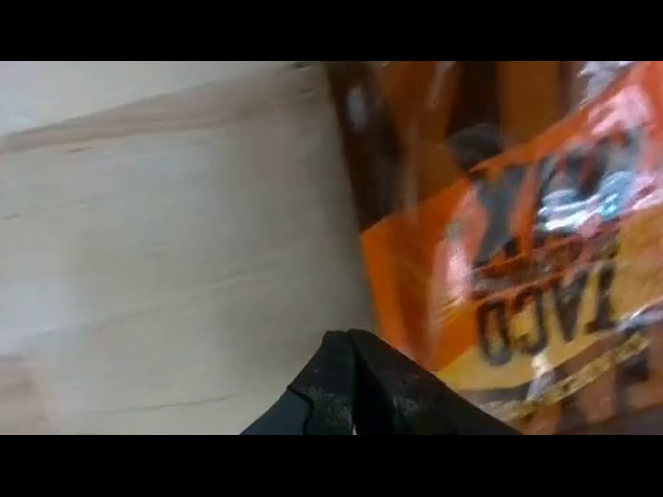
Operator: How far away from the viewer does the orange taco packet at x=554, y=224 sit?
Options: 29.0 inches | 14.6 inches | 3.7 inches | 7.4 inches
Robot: 3.7 inches
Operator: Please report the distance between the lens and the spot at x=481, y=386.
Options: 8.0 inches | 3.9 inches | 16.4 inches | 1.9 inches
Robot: 3.9 inches
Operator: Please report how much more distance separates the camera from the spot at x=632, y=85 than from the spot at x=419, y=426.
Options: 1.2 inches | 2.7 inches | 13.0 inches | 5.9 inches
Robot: 1.2 inches
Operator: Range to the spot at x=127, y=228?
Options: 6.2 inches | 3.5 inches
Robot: 3.5 inches
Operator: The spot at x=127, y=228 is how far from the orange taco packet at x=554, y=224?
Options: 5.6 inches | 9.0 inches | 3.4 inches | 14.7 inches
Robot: 3.4 inches
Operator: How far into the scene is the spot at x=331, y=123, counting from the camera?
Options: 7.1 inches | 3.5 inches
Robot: 3.5 inches
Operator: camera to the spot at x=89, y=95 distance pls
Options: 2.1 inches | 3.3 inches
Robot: 3.3 inches
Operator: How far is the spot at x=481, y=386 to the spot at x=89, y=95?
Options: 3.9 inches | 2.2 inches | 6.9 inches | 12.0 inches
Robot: 3.9 inches
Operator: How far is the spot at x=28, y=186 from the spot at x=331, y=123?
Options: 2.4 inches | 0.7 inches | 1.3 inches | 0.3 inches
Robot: 2.4 inches
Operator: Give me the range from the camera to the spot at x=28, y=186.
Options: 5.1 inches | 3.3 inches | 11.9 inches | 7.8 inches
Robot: 3.3 inches
